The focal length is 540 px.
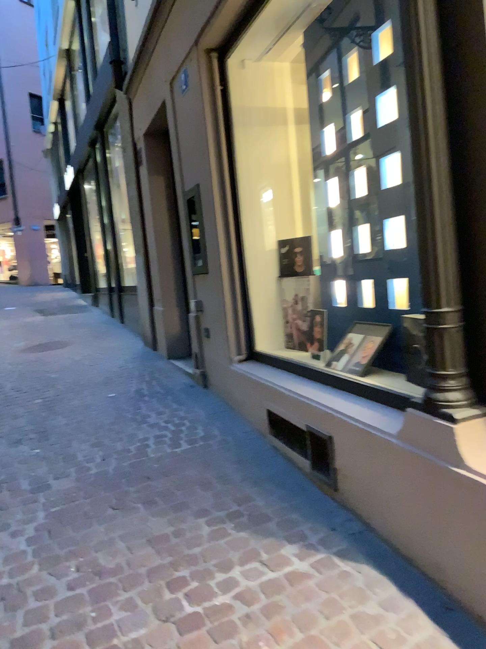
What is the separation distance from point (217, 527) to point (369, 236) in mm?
1557

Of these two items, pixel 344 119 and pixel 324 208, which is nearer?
pixel 344 119

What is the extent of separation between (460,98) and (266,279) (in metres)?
2.19

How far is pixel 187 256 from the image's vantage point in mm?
4387

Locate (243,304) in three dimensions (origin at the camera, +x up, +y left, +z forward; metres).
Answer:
(0.09, -0.01, 3.66)

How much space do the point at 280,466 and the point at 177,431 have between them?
0.90 m

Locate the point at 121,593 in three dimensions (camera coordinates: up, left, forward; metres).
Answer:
(-0.97, 0.42, 1.90)

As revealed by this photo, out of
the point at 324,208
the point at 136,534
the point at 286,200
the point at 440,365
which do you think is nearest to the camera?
the point at 440,365

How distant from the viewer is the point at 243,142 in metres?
3.63

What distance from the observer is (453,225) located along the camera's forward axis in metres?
1.65

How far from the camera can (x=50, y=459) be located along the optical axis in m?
3.20

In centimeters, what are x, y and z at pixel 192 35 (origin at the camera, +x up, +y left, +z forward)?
(190, 33, 365)

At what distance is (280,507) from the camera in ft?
7.81

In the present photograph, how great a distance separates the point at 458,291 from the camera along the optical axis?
5.45ft

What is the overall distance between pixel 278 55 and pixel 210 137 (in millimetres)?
684

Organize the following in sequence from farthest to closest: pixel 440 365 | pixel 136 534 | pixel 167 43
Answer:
1. pixel 167 43
2. pixel 136 534
3. pixel 440 365

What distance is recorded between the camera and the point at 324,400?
2453mm

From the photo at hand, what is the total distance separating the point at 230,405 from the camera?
3770 millimetres

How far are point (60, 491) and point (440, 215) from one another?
225 centimetres

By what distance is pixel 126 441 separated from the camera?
132 inches

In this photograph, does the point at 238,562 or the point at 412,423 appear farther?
the point at 238,562

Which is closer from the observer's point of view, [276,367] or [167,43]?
[276,367]

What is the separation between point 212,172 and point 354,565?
261cm
